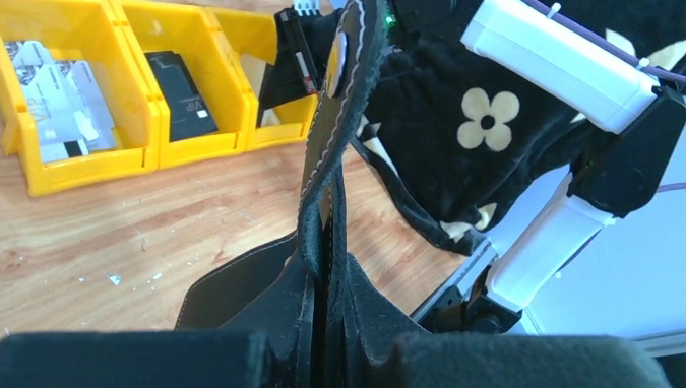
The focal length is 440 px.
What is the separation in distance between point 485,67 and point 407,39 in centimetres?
24.0

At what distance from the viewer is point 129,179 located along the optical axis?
1.519 ft

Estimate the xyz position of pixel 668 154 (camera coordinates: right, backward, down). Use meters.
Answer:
(0.296, -0.402, -0.035)

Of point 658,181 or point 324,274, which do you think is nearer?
point 324,274

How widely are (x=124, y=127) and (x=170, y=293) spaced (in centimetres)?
18.2

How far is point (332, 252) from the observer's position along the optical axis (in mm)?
111

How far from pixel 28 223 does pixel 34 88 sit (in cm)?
13.4

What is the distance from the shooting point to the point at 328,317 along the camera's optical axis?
0.091 metres

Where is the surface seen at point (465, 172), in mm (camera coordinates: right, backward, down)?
(201, -725, -36)

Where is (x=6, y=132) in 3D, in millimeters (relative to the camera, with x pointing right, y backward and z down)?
(-293, -371, -53)

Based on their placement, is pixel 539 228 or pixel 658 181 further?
pixel 539 228

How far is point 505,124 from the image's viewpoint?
2.196ft

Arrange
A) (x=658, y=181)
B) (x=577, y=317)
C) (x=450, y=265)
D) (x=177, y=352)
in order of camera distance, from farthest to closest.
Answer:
(x=577, y=317)
(x=450, y=265)
(x=658, y=181)
(x=177, y=352)

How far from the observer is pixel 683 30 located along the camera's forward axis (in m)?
0.567

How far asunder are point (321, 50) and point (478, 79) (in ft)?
0.896

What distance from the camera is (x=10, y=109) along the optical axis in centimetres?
36.1

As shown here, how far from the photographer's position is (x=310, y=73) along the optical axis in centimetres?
50.6

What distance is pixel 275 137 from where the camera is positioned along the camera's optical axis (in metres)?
0.591

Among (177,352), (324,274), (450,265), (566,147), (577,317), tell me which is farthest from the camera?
(577,317)

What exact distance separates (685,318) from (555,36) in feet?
2.159

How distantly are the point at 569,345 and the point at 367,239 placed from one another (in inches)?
25.74

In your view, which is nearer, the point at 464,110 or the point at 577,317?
the point at 464,110

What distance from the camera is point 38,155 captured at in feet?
1.172
